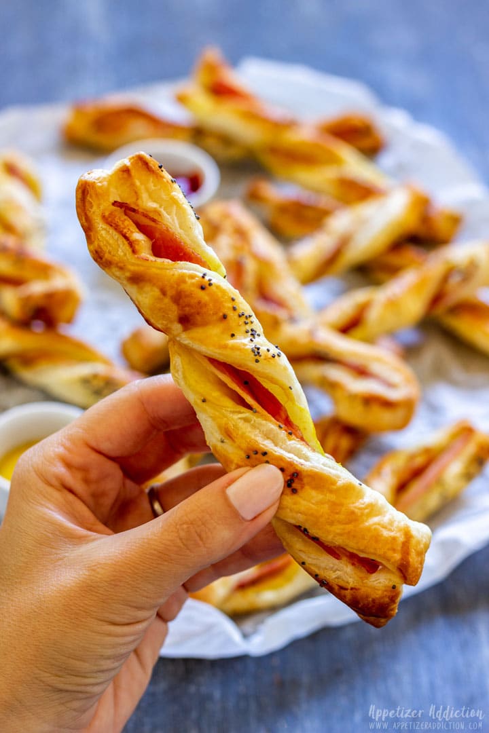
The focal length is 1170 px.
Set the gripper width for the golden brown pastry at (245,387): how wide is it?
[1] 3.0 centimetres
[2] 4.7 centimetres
[1] 3.0 centimetres
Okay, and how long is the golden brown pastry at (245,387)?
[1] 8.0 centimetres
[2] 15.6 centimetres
[2] 15.6 centimetres
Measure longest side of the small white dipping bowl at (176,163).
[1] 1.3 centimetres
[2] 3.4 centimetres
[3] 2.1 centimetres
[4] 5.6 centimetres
[4] 5.6 centimetres
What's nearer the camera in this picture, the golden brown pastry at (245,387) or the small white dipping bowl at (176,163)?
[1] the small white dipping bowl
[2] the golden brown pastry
[2] the golden brown pastry
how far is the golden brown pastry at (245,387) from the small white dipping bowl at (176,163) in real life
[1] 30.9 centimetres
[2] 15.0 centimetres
[1] 30.9 centimetres
